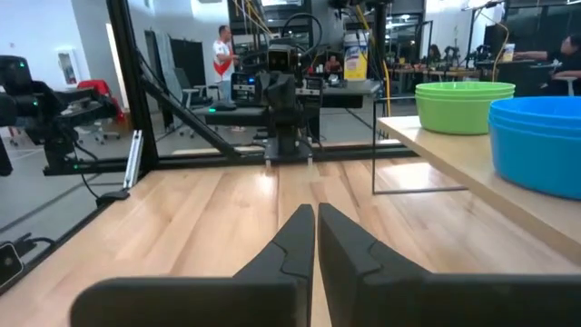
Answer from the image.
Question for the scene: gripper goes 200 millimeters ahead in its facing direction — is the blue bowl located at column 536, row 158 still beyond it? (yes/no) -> No.
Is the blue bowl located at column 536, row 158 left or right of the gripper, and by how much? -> I'd say 6.6 inches to the right.
